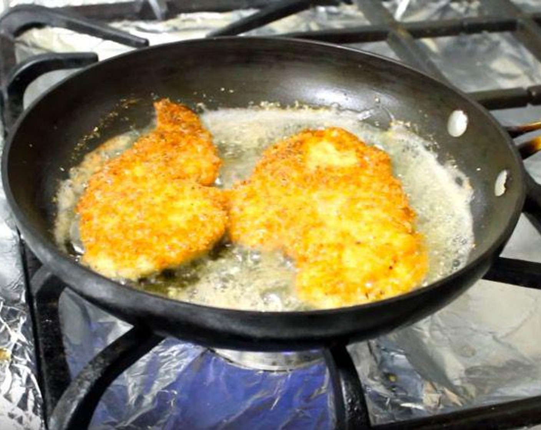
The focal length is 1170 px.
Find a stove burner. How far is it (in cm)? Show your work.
Position in the image: (271, 359)
Opposite edges: (214, 351), (322, 359)
Span in pixels = sqrt((322 - 214)^2 + (359 - 351)^2) = 108 px
Real span ≈ 5.7 cm
Distance = focal length * real span / span in pixels = 1170 * 5.7 / 108 = 61.8 cm
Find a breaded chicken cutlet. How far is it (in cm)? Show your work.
Position in the image: (331, 218)
Opposite edges: (258, 163), (419, 283)
Span in pixels = sqrt((419 - 258)^2 + (283 - 163)^2) = 201 px
Real span ≈ 10.6 cm
Distance = focal length * real span / span in pixels = 1170 * 10.6 / 201 = 61.7 cm
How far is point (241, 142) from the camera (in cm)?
68.2
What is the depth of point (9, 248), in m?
0.668
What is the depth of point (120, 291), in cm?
51.1
